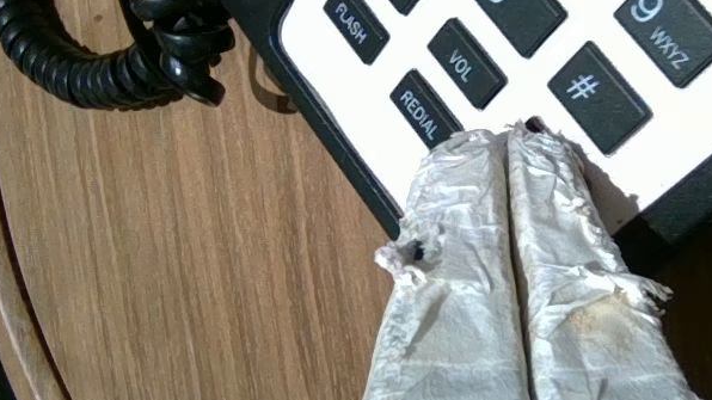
What depth would a depth sensor at the camera report for the spot at (157,295)? Answer in centimetres.
=> about 24.4 cm
Depth of the spot at (474,56) from the viewer? Answer in centimetres.
=> about 14.1 cm
distance camera the lowest keys @ (425,106)
Answer in centimetres.
=> about 14.9 cm
